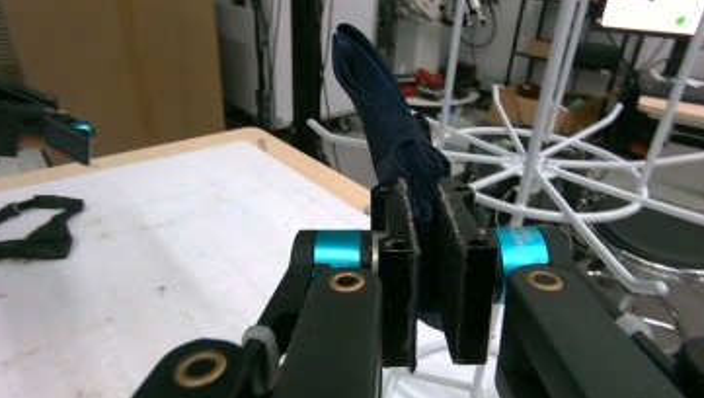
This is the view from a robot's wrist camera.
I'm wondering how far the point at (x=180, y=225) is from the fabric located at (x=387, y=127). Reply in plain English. The straight-line distance between the fabric located at (x=387, y=127) and the point at (x=180, y=225) is 0.442 m.
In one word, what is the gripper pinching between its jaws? Fabric
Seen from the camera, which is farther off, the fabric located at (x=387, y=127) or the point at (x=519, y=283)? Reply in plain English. When the fabric located at (x=387, y=127) and the point at (x=519, y=283) are compared by camera distance, the farther is the fabric located at (x=387, y=127).
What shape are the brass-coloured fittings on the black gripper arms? Round, like rings
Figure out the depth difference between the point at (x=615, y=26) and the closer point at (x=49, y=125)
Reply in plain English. The depth of the point at (x=615, y=26) exceeds that of the point at (x=49, y=125) by 1.039 m.
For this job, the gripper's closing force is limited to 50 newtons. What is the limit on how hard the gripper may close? The closing force is limited to 50 newtons.
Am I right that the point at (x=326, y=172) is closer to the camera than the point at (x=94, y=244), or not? no
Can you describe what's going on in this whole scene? A black gripper with bright blue parts is holding up a piece of dark navy fabric beside a white-topped table with a wooden edge. A black strap-like fabric item lies on the table at the left, and a white wire rack with curved prongs stands on the right. Behind them is a cluttered room with cardboard, cables and shelves.
